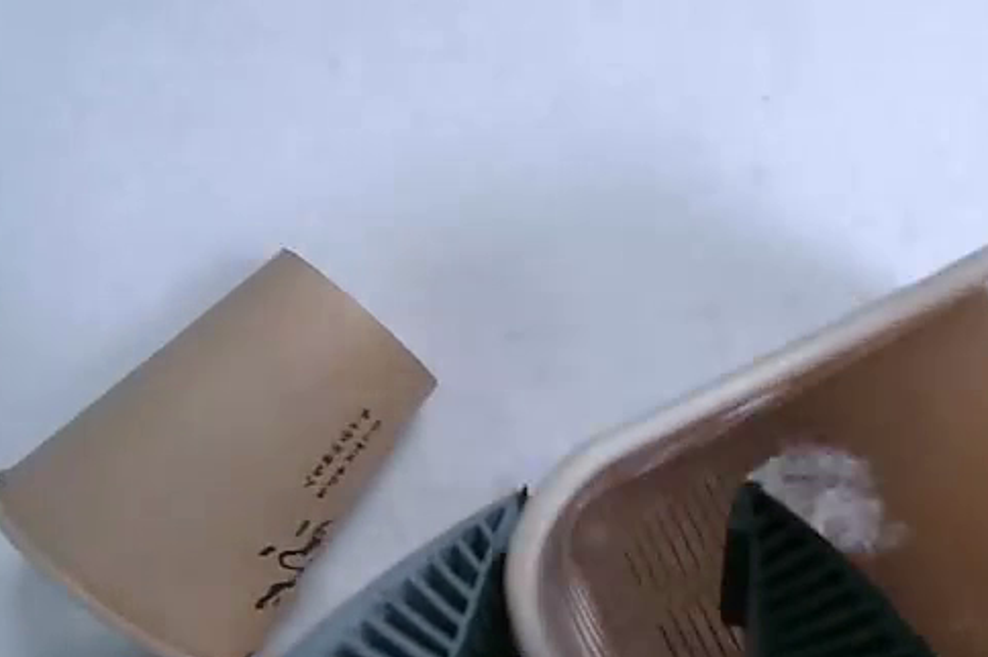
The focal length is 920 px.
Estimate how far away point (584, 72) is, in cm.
29.0
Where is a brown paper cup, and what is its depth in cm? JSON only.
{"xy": [178, 504], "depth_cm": 20.6}
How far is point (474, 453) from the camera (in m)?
0.27
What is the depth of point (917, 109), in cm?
28.2
